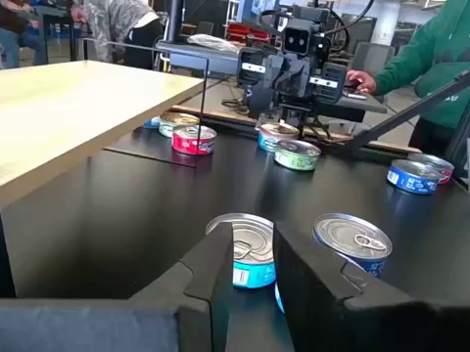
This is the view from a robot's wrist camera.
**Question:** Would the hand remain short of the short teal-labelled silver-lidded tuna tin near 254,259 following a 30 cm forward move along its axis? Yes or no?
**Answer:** no

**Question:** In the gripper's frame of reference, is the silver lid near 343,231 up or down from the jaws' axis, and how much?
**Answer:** down: 13.2 cm

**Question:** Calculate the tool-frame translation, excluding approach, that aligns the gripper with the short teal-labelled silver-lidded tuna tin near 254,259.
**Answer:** right: 1.7 cm, then down: 12.2 cm

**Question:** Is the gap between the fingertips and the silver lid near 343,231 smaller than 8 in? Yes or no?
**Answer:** no

